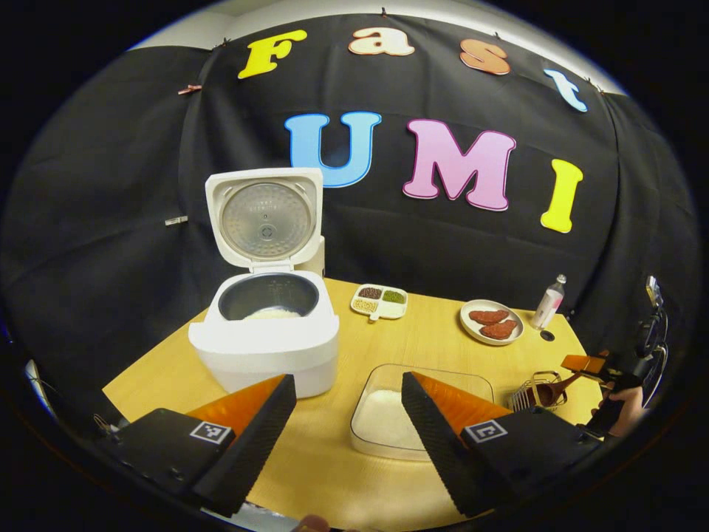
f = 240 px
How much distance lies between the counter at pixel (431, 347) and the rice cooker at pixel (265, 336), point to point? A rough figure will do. 417 millimeters
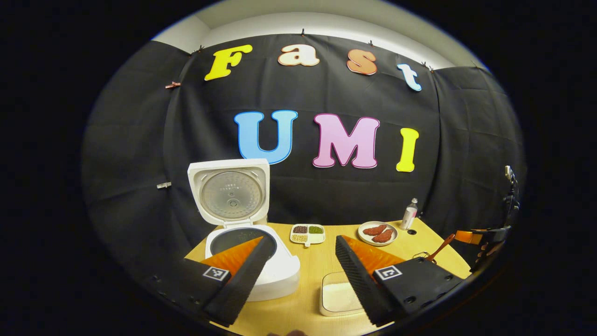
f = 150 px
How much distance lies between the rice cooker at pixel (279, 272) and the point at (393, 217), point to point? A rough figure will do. 870 millimeters
